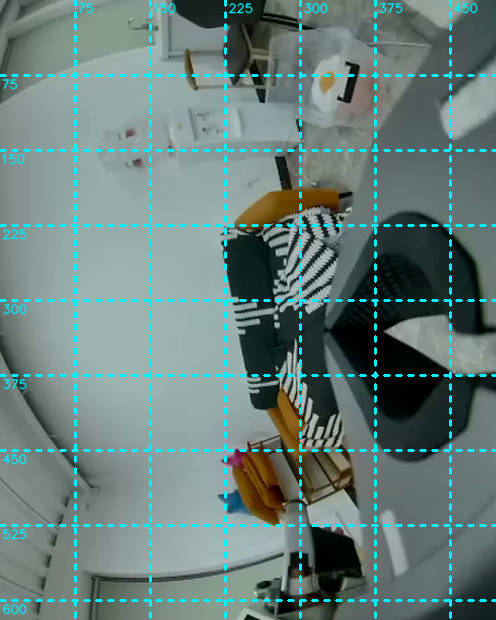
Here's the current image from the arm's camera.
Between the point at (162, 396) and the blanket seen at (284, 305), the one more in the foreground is the blanket seen at (284, 305).
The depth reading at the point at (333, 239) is 91 cm.
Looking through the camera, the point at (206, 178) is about 135 cm away.
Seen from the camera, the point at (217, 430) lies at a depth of 181 cm.
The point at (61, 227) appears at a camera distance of 110 cm.
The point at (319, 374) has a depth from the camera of 115 cm.
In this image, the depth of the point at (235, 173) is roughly 139 cm.
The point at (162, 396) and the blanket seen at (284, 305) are 128 cm apart.
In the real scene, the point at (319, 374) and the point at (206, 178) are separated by 152 cm, point to point.
